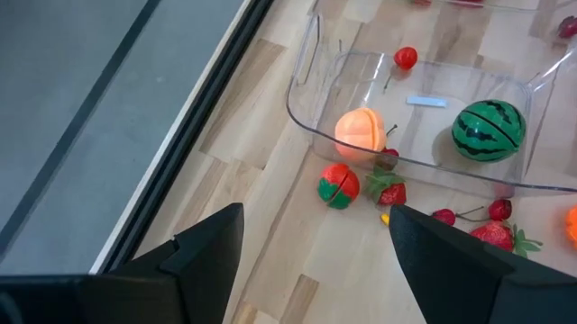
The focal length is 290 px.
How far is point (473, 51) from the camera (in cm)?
34.7
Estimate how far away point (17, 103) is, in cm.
153.7
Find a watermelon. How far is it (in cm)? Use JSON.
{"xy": [488, 129], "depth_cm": 26.7}
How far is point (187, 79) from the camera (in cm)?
140.7
